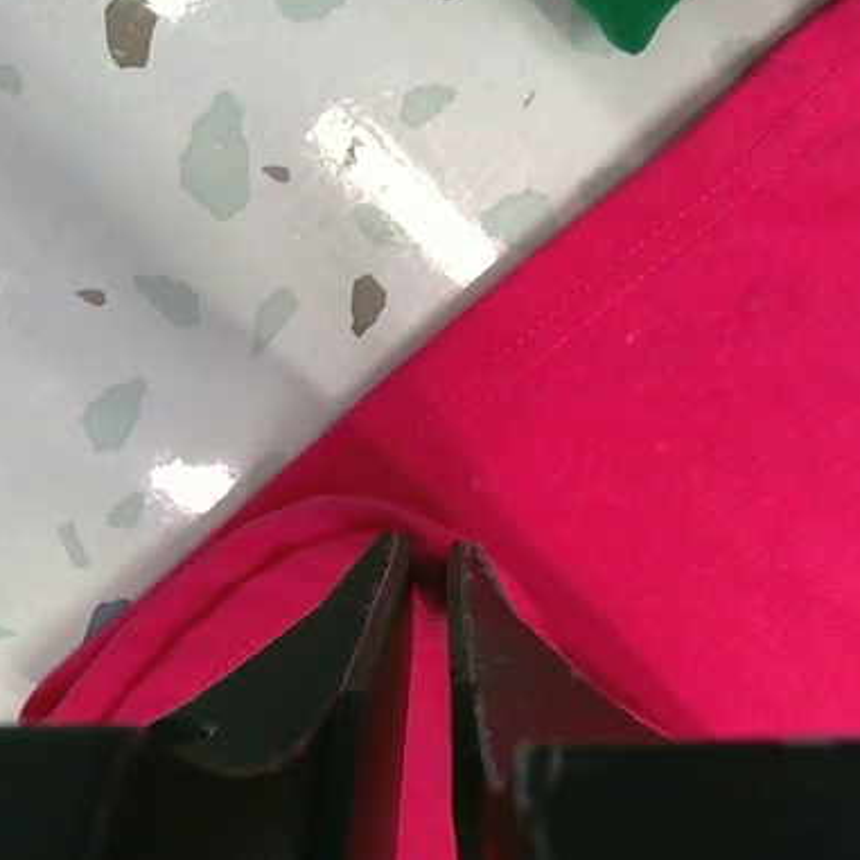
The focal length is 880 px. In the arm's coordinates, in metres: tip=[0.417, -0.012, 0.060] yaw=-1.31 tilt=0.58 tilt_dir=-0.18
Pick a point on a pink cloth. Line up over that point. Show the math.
Pink cloth: at (811, 441)
Where the gripper would land: (378, 455)
Error right in the picture ≈ 0.111 m
Error up in the picture ≈ -0.007 m
Picture right, in the arm's axes = (cos(yaw), sin(yaw)) = (cos(-1.31), sin(-1.31)) = (0.258, -0.966)
Picture up, in the arm's axes = (-sin(yaw), cos(yaw)) = (0.966, 0.258)
Move = error right × picture right + error up × picture up = 0.111 × (0.258, -0.966) + (-0.007) × (0.966, 0.258) = (0.022, -0.109) m
New position = tip + move = (0.417, -0.012) + (0.022, -0.109) = (0.439, -0.121) m
Length of the move = √(0.022² + (-0.109)²) = 0.111 m
Lined up already (within 0.02 m)? 0.111 ≥ 0.02, so no
